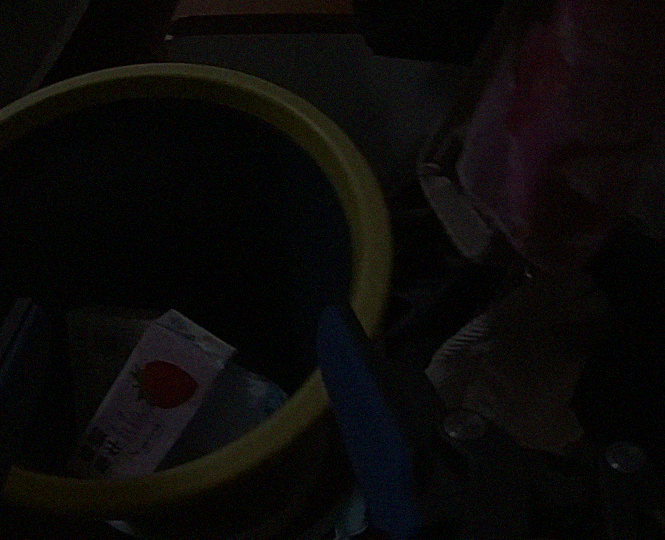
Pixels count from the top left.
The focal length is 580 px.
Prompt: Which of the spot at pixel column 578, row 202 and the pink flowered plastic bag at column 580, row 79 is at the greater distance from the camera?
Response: the spot at pixel column 578, row 202

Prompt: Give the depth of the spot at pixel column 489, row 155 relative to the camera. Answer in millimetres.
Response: around 222 mm

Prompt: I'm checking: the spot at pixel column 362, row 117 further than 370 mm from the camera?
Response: yes

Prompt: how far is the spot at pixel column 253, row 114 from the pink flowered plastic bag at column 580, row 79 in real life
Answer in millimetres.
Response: around 184 mm

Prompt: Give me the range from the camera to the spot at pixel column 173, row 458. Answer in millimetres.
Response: around 323 mm

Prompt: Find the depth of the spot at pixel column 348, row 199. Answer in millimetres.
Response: around 254 mm

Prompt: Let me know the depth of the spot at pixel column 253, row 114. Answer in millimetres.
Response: around 292 mm

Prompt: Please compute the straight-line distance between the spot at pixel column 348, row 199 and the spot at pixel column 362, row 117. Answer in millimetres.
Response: around 409 mm

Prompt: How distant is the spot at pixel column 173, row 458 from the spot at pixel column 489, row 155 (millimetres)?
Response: around 241 mm

